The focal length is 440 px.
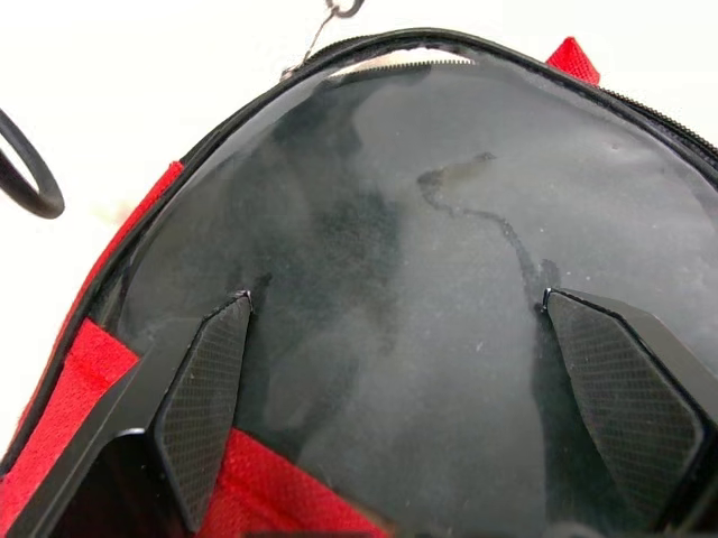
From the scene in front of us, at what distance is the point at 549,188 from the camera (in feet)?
0.378

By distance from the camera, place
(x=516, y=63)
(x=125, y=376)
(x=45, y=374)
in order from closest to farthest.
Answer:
1. (x=125, y=376)
2. (x=45, y=374)
3. (x=516, y=63)

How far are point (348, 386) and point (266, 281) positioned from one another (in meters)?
0.033

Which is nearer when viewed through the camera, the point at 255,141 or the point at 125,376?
the point at 125,376

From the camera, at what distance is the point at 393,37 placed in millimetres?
142

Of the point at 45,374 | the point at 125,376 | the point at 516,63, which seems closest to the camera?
the point at 125,376

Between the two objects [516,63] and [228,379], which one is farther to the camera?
[516,63]

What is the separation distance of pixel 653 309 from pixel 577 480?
0.144ft

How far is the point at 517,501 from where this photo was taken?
85mm

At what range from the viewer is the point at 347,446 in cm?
9.0

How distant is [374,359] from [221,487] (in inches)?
1.56

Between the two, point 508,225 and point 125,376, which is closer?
point 125,376

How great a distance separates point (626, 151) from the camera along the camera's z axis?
11.8 centimetres

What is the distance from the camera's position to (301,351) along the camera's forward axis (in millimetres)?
100

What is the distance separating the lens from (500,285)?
0.106 m

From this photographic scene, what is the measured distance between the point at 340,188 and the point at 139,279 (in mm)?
56

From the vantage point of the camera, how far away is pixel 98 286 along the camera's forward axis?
4.18 inches

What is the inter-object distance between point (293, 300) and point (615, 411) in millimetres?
69

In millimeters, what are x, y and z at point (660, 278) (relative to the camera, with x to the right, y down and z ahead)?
(73, 2, 104)

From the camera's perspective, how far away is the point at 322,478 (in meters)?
0.087

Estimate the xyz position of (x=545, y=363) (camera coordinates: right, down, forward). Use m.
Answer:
(0.043, 0.021, 0.098)

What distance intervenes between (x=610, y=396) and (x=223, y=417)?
70 millimetres

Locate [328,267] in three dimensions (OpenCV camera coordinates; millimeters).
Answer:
(-6, 0, 110)
